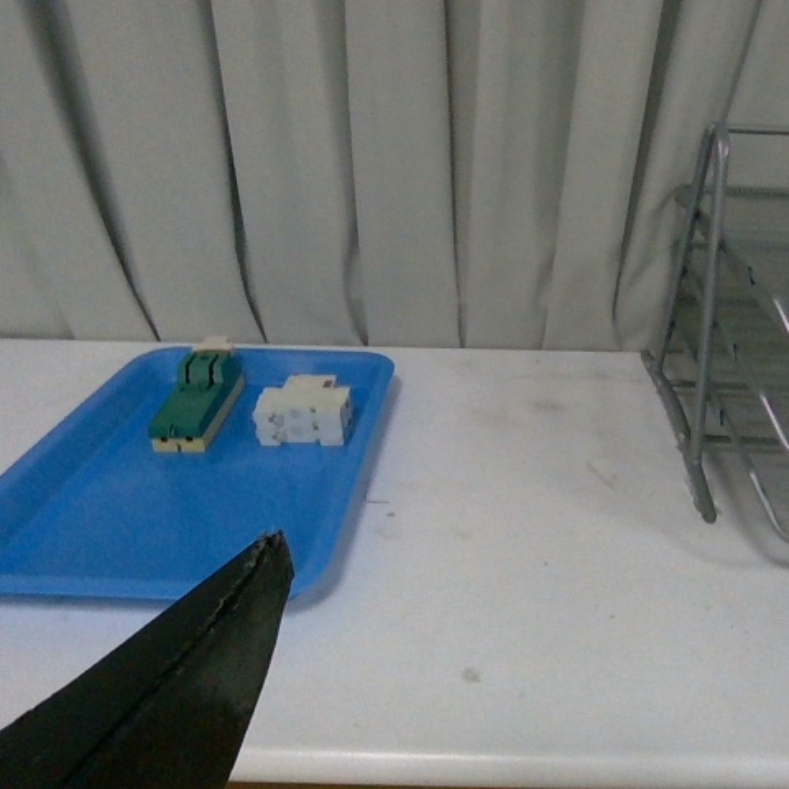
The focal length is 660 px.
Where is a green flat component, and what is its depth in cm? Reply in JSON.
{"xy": [191, 408], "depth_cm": 58.2}
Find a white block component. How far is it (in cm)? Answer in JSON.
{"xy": [301, 411], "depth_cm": 56.7}
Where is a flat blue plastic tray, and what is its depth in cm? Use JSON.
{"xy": [59, 526], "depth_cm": 49.5}
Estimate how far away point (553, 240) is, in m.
0.684
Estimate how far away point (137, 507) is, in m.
0.514
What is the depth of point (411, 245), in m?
0.680
